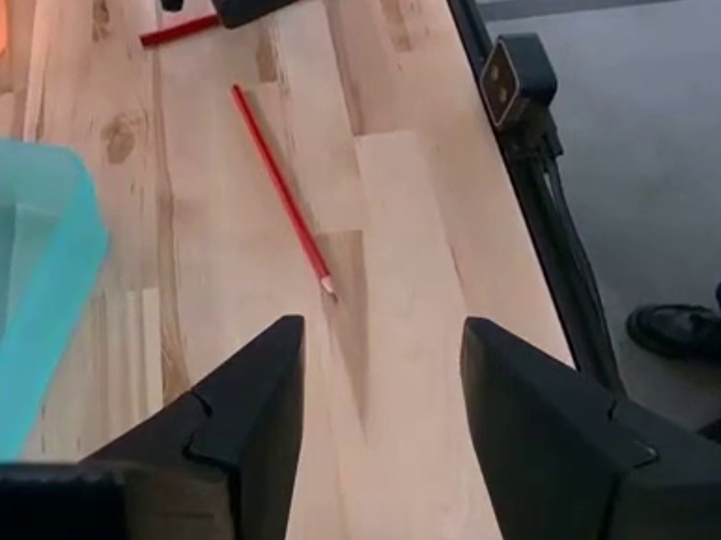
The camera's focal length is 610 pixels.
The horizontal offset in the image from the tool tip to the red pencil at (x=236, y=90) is 0.08 m left.
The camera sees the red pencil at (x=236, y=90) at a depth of 0.42 m.
